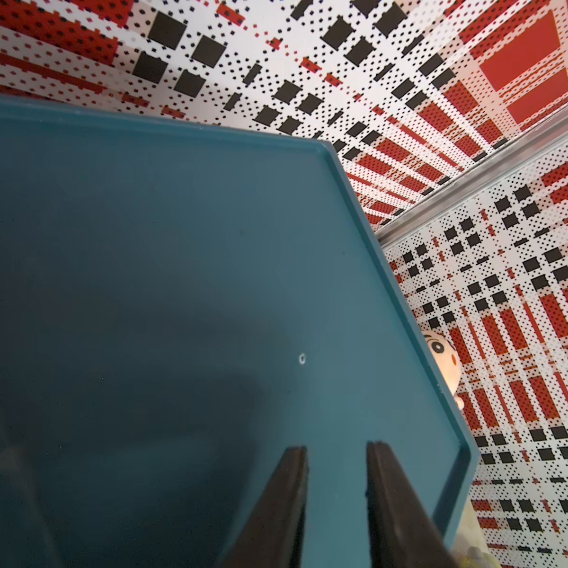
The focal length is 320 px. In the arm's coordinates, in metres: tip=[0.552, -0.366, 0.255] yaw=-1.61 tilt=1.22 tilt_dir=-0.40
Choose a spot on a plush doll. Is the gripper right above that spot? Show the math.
Plush doll: pixel (445, 353)
Spot straight below the gripper: (297, 465)
Offset right in the picture: about 0.368 m
Offset up in the picture: about 0.177 m
Picture right, in the arm's axes = (cos(yaw), sin(yaw)) = (cos(-1.61), sin(-1.61)) = (-0.039, -0.999)
Picture up, in the arm's axes = (-sin(yaw), cos(yaw)) = (0.999, -0.039)
Move = offset right * picture right + offset up * picture up = 0.368 * (-0.039, -0.999) + 0.177 * (0.999, -0.039) = (0.162, -0.375) m
Goal = tip + move = (0.552, -0.366) + (0.162, -0.375) = (0.714, -0.741) m
Distance to move = sqrt(0.162^2 + (-0.375)^2) = 0.408 m
Lined up (within 0.02 m)? 0.408 >= 0.02, so no
